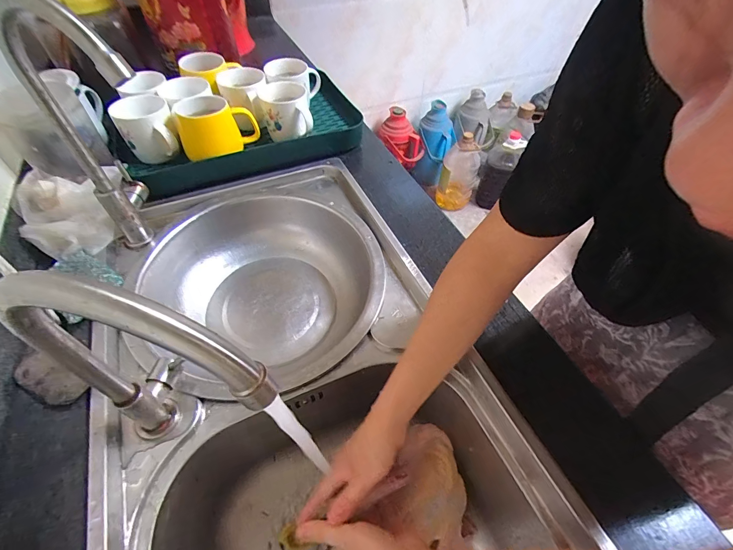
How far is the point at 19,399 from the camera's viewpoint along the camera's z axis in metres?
0.366

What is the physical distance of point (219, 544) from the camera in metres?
0.416

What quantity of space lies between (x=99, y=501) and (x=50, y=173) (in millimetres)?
440

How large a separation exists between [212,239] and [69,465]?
33.4cm

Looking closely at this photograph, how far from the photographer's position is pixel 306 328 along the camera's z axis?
534 millimetres

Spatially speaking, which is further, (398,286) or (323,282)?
(323,282)

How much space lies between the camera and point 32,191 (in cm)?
47.4

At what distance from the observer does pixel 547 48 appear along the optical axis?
160.6cm

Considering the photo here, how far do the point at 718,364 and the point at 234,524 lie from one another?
0.527m

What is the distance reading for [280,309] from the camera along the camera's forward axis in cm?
54.9

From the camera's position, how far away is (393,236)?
0.511 meters

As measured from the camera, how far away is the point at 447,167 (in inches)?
59.29

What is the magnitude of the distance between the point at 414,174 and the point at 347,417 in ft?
4.313

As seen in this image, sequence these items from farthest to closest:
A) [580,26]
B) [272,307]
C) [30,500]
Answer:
[580,26]
[272,307]
[30,500]

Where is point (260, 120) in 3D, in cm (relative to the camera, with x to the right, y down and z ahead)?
(-19.4, -28.4, 64.1)

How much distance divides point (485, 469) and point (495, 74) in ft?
5.577

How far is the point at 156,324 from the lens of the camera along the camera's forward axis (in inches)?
6.37

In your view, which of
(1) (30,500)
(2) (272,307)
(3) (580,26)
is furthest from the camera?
(3) (580,26)

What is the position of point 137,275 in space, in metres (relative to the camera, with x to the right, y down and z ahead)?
(-0.314, 0.000, 0.479)

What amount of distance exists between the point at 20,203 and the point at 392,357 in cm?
53.5

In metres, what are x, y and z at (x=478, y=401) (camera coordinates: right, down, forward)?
(0.124, 0.140, 0.388)

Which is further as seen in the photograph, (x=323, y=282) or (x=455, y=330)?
(x=323, y=282)

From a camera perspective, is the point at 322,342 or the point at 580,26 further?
the point at 580,26
